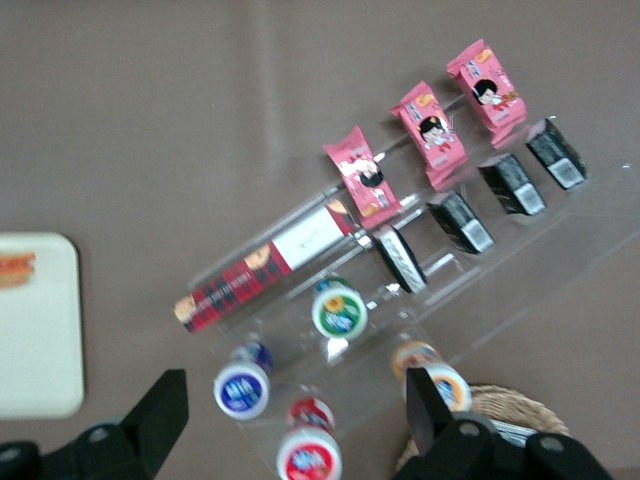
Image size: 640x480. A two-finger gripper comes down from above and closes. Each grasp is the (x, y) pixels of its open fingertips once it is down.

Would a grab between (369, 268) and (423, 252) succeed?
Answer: Yes

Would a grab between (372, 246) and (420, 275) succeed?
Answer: No

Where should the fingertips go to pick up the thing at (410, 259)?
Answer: [[377, 269], [415, 246]]

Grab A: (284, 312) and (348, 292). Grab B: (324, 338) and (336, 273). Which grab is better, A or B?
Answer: B

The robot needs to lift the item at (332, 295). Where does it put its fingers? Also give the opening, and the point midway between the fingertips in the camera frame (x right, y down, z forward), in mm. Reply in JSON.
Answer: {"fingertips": [[304, 317], [371, 298]], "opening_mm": 76, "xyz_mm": [15, 74, 425]}

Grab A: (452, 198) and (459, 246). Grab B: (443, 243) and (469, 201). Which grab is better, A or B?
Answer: B

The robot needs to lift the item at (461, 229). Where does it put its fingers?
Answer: [[438, 239], [474, 206]]

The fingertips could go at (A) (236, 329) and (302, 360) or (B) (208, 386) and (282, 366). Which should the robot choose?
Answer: B

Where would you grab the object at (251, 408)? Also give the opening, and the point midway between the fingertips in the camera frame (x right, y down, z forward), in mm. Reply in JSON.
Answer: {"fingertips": [[212, 368], [279, 394]], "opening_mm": 81, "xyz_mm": [-87, 157, 429]}

